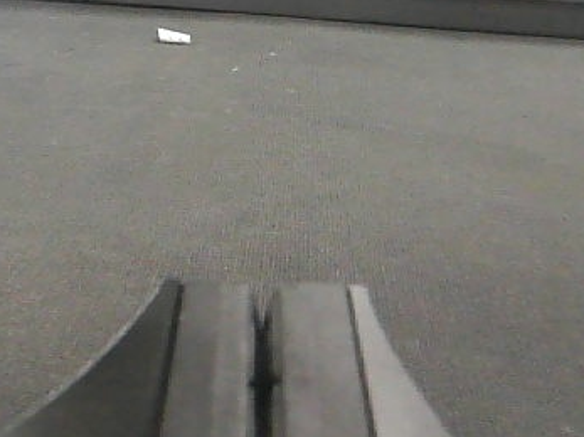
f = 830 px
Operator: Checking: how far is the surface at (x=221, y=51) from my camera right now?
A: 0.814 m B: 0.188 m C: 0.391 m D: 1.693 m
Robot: A
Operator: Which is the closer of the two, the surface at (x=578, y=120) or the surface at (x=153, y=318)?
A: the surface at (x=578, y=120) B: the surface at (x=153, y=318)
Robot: B
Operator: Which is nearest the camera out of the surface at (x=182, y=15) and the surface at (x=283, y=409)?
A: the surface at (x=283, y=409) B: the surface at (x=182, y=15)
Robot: A
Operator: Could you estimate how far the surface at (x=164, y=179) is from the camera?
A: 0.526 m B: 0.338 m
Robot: A
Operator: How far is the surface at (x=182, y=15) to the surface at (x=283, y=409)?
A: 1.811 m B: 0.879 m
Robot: B
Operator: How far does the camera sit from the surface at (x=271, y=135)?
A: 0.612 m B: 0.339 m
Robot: A
